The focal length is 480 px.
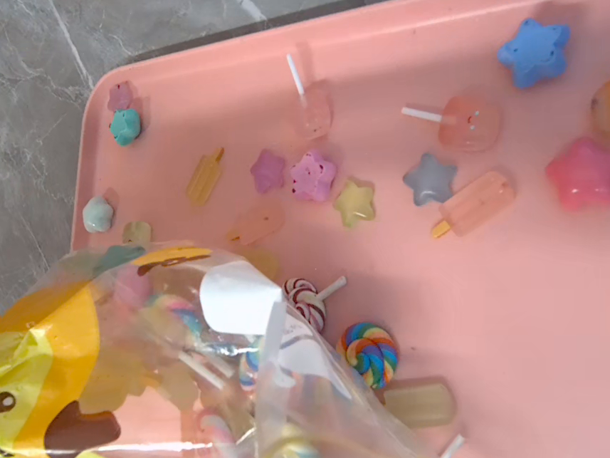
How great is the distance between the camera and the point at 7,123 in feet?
1.38

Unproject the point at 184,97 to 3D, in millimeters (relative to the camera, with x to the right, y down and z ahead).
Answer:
(-77, -77, 296)

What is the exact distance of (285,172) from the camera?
0.25m

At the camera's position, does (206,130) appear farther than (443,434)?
Yes

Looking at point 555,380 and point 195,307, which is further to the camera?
point 555,380

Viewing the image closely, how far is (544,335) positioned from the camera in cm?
18.6

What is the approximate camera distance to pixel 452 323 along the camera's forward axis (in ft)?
0.67

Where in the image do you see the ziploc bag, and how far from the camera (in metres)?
[41, 372], 0.150 metres

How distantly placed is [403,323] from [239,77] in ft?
0.51

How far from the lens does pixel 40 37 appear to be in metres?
0.40

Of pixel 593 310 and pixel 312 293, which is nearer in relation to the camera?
pixel 593 310

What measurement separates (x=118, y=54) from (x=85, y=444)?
281mm

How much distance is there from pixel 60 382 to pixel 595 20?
222 millimetres

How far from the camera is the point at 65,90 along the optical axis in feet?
1.23

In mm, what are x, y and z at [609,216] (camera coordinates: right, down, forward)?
(106, -4, 178)

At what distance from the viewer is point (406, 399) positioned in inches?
8.15

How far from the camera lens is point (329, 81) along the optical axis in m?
0.24

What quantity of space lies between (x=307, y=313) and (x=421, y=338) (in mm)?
54
